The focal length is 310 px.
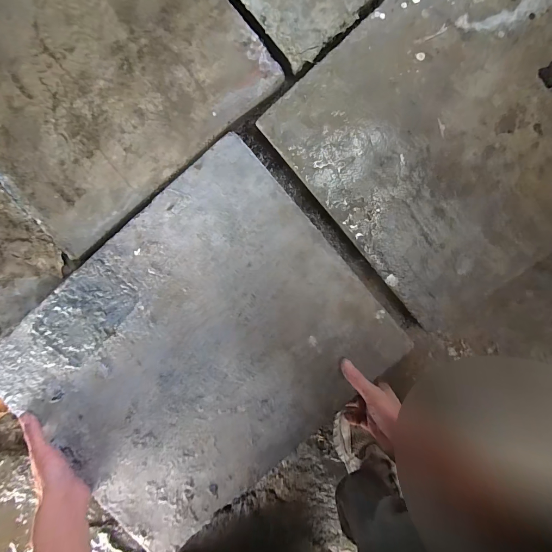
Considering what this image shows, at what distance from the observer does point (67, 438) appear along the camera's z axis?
17.95 inches

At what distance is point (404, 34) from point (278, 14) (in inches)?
6.38

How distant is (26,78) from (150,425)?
0.490 m

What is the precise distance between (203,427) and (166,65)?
0.492 metres

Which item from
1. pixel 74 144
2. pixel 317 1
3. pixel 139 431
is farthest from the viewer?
pixel 139 431

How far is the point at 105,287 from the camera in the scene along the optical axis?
42.1 centimetres

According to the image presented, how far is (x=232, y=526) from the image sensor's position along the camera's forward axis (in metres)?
0.595

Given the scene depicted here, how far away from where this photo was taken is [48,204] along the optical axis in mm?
414

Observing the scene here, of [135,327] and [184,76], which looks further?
[135,327]

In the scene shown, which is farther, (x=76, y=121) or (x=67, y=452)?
(x=67, y=452)

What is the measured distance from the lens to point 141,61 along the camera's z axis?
372mm

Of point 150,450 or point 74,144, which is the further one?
point 150,450

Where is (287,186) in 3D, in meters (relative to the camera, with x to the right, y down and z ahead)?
(0.018, -0.140, 0.467)

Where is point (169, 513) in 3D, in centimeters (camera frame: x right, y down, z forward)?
(-15.3, 33.6, 47.8)

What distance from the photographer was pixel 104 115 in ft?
1.272

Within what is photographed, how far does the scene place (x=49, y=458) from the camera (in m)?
0.425

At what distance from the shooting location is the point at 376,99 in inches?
15.14

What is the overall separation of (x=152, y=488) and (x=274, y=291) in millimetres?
331

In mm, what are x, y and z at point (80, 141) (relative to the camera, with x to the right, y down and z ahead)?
(-262, -182, 396)

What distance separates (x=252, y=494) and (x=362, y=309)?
16.16 inches

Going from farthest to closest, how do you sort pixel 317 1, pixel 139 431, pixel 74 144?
1. pixel 139 431
2. pixel 74 144
3. pixel 317 1

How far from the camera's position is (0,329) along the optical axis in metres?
0.451

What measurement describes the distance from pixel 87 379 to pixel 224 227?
283 mm
